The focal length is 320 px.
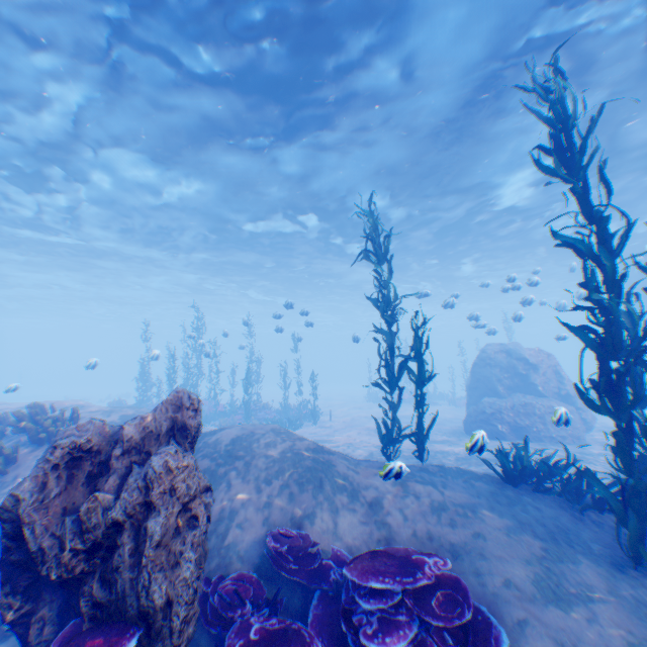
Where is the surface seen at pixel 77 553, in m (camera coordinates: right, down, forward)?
(-2.36, 2.20, 3.10)

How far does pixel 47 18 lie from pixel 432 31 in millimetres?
10530

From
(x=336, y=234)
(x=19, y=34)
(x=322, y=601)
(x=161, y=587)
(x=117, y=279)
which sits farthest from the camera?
(x=117, y=279)

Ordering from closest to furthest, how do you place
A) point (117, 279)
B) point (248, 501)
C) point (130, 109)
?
point (248, 501)
point (130, 109)
point (117, 279)

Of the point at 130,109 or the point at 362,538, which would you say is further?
the point at 130,109

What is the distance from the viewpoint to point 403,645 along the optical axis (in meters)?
3.20

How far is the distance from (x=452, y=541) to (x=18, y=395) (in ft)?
207

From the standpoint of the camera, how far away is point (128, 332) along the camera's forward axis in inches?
3068

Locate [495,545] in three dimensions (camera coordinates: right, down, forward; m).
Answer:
(2.48, 3.19, 4.65)

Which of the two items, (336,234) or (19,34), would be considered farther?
(336,234)

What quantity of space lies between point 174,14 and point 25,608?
12.4 metres

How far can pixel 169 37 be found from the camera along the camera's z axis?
9250mm

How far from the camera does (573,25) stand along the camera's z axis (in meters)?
9.06

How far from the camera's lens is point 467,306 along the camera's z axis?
5094 centimetres

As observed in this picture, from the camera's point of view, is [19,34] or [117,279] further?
[117,279]

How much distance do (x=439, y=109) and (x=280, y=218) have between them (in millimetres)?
11073

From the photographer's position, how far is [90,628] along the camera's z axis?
3033mm

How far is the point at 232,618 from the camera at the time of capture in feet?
11.6

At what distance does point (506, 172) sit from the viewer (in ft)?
52.0

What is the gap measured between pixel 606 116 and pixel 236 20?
13.7 metres

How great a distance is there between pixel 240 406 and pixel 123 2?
1880cm

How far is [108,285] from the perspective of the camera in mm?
35719

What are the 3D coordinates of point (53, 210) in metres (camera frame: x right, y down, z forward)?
(-15.92, -6.64, 19.05)
